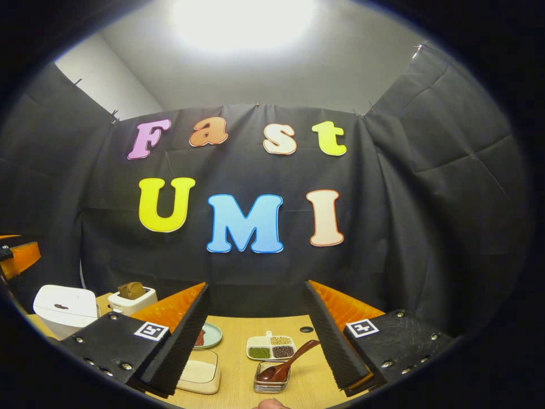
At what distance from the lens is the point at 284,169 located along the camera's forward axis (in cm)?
91.8

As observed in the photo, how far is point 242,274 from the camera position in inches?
29.42

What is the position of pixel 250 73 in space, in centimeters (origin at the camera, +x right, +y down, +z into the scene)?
(-21.6, -182.9, 166.9)

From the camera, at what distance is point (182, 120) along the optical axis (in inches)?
36.48

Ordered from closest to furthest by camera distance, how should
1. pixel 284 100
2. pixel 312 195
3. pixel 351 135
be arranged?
1. pixel 312 195
2. pixel 351 135
3. pixel 284 100

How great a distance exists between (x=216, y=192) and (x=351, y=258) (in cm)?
75.9

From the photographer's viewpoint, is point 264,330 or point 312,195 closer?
point 264,330

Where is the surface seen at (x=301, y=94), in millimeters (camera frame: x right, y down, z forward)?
(426, -1656, 1996)

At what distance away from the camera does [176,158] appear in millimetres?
844

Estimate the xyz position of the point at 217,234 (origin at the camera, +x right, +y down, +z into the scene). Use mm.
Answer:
(-247, 155, 781)

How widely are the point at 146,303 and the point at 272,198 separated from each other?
2.450 ft

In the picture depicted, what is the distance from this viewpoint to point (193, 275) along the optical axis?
2.351 feet

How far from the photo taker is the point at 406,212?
2.279ft

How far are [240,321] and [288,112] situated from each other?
4.502 ft

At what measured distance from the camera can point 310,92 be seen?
1940 mm

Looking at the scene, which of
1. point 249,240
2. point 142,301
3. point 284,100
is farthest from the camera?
point 284,100

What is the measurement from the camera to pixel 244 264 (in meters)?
0.761

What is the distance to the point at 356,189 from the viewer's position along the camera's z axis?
35.80 inches

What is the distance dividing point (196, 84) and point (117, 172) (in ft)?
6.362

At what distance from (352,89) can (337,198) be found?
2.011 metres

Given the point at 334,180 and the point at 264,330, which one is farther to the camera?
the point at 334,180

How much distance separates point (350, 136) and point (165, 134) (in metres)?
1.171

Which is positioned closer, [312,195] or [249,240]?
[249,240]
